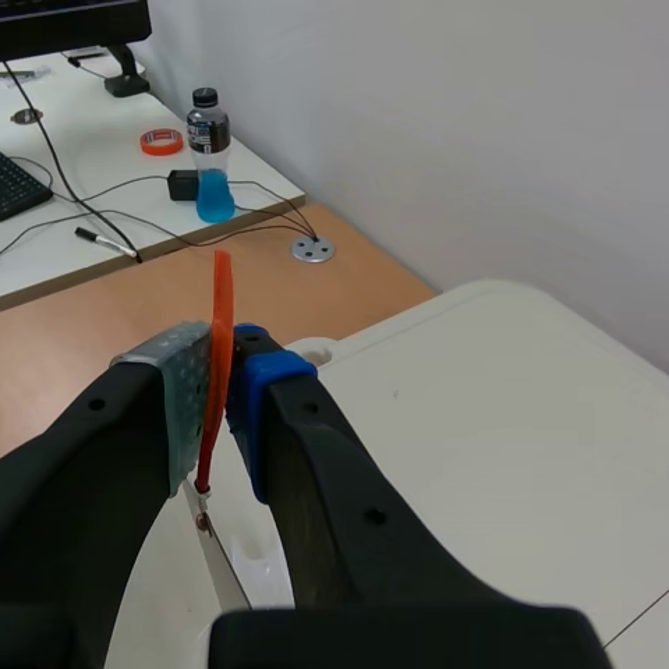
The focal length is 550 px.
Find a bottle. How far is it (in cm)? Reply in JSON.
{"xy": [206, 121], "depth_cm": 86.2}
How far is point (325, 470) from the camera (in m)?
0.07
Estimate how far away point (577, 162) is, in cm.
58.9
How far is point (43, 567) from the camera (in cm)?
6.9
